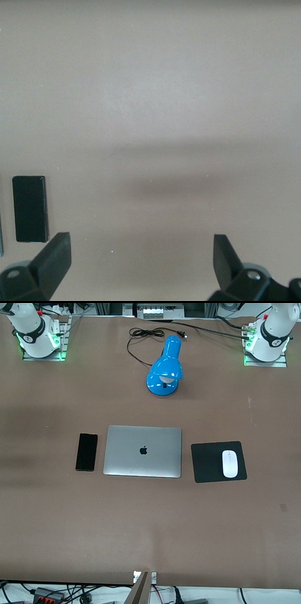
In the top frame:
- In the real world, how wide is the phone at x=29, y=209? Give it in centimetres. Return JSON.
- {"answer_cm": 7.5}
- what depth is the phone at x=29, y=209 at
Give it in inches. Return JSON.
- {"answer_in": 21.7}
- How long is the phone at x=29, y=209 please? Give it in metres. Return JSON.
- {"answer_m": 0.156}
